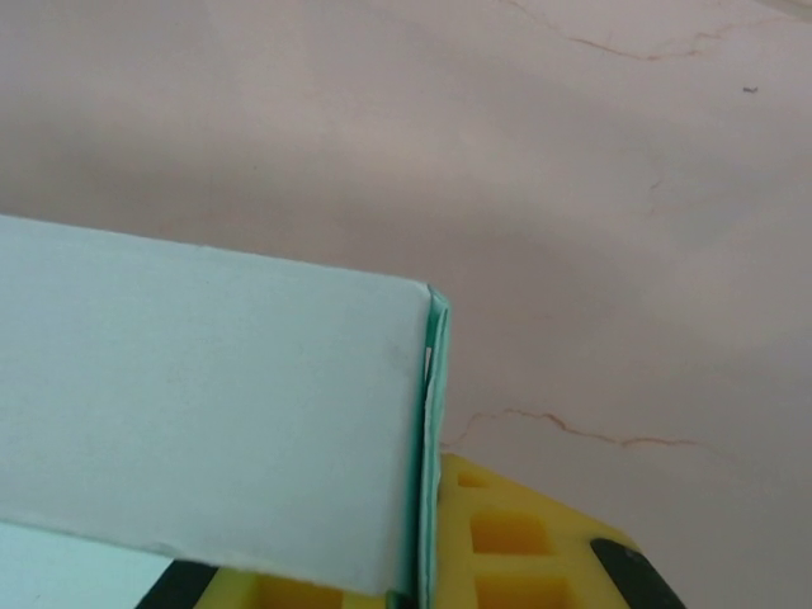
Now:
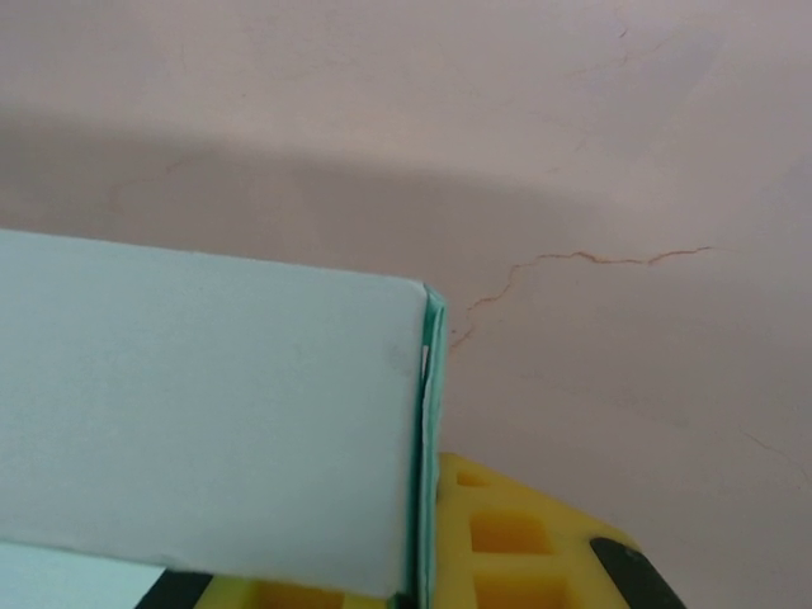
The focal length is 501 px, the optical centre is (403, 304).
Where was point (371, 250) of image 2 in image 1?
hidden
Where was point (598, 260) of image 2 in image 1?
[567, 428]
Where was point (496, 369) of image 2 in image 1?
hidden
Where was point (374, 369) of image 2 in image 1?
moved
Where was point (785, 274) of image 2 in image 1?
[770, 494]
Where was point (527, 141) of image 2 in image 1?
[526, 278]
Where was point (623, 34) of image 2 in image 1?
[657, 184]
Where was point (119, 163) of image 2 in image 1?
[114, 208]
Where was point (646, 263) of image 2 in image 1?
[618, 443]
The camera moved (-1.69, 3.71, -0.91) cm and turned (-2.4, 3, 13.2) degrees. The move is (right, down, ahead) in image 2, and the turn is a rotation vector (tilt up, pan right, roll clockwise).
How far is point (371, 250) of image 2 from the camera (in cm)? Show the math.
Match in image 1: hidden, so can't triangulate
Depth ≈ 17.8 cm
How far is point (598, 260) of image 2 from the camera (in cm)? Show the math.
Match in image 1: (567, 428)
Lens distortion: small
Without the rotation = (567, 428) rotated by (2.4, -3, -13.2) degrees = (558, 368)
Disparity in y = 368 - 260 = 108 px
Pixels from centre = 368 - 304 = 64 px
Depth = (focal length · move down - pixels from centre · move ahead) / disparity = (501 · 3.71 - 64 · (-0.91)) / 108 = (1858.71 - (-58.24)) / 108 = 1916.95 / 108 = 17.7 cm
